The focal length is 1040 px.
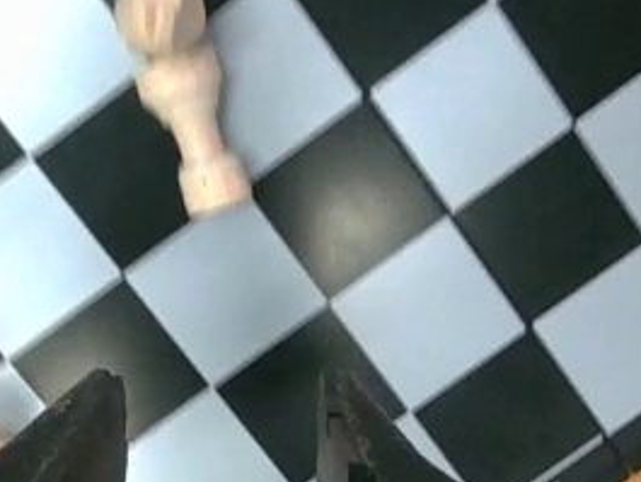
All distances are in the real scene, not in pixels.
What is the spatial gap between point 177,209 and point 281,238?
0.023 m

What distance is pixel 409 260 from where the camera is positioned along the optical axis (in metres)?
0.227

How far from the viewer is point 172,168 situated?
21.7 cm

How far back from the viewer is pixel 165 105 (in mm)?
201

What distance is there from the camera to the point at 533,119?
224 mm

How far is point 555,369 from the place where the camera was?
235 mm

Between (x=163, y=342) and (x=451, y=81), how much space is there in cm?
8.3

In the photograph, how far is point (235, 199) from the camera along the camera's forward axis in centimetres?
20.6

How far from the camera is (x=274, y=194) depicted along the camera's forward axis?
221 mm

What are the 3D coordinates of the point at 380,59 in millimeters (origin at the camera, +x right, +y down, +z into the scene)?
(12, -38, 218)

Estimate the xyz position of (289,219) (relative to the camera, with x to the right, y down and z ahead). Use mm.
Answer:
(-7, -5, 222)

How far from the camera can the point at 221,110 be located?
21.6cm

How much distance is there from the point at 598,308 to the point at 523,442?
0.034m

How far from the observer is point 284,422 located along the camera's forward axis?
0.230m

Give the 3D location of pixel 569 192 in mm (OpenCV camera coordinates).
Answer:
(53, -10, 228)

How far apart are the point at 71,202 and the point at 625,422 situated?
0.133m
